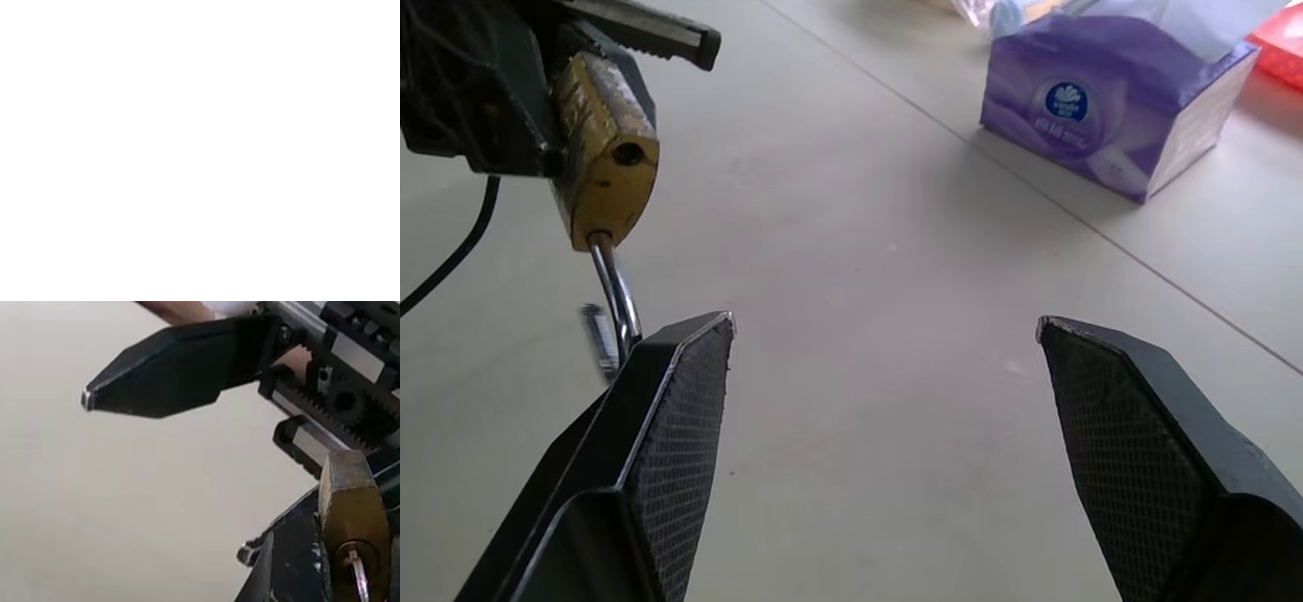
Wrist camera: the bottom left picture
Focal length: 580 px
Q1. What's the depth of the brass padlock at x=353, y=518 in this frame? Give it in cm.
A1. About 9.1 cm

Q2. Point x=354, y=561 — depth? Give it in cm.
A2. About 8.7 cm

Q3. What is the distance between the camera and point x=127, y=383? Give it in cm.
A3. About 16.5 cm

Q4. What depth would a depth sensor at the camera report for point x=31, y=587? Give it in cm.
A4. About 27.2 cm

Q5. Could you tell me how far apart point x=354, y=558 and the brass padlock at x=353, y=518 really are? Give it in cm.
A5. About 0.7 cm

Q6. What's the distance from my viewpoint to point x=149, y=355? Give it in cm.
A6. About 16.6 cm

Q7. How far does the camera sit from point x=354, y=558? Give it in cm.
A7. About 8.8 cm

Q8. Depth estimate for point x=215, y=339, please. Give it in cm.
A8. About 17.9 cm

